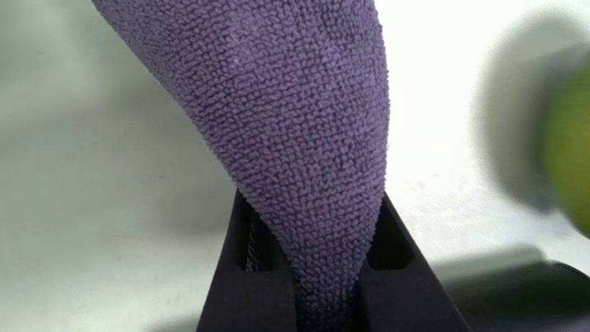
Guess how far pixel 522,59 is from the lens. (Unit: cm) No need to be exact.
about 18 cm

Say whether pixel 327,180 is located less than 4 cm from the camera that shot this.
no

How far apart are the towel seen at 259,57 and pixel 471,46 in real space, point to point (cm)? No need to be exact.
about 14 cm

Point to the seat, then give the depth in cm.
I'd need a view that shows the seat, and this one doesn't.

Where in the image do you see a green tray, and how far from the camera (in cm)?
The camera can't see the green tray from here.

